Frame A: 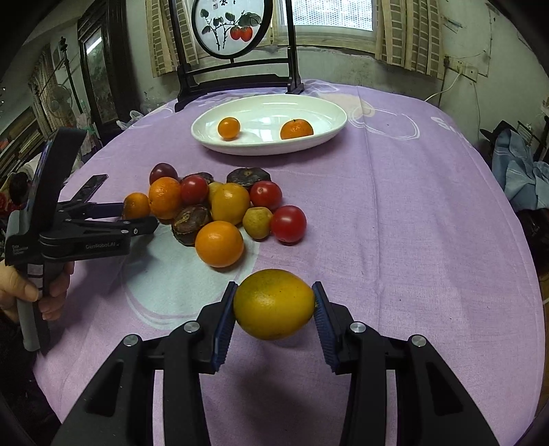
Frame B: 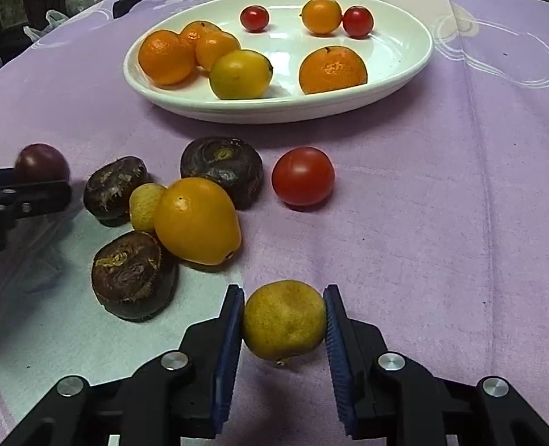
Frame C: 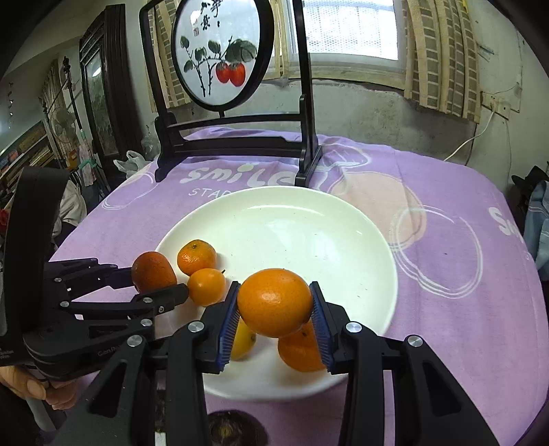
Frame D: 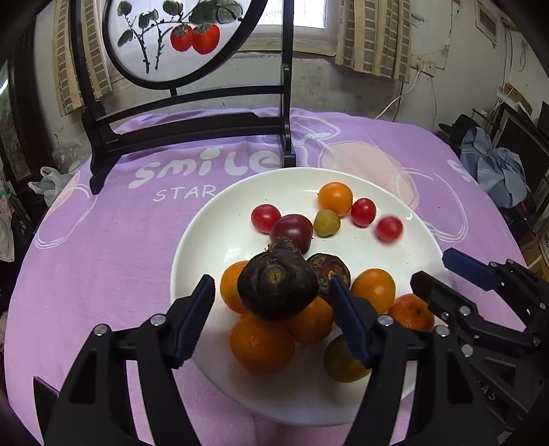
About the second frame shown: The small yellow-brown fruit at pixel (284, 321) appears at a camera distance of 10 cm.
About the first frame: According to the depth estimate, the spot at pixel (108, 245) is 13 cm from the camera.
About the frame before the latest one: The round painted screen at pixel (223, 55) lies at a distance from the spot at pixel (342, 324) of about 39 cm.
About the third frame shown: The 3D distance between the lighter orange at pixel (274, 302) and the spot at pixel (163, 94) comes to 110 cm.
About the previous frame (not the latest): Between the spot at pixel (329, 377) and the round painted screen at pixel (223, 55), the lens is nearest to the spot at pixel (329, 377).
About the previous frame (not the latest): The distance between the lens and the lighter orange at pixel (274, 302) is 9 cm.
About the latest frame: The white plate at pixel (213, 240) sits 19 cm from the camera.
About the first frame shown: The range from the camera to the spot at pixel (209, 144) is 25 cm.
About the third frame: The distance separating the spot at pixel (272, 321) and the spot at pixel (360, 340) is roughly 4 cm.
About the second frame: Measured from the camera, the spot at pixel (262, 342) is 10 cm away.
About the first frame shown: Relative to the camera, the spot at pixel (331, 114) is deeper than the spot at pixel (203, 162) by 4 cm.
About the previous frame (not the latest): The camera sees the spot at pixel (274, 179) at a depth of 35 cm.
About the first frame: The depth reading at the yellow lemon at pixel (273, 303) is 9 cm.
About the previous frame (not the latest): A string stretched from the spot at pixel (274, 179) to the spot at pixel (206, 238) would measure 16 cm.
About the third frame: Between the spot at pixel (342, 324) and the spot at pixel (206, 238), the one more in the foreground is the spot at pixel (342, 324).
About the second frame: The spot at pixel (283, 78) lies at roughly 25 cm from the camera.
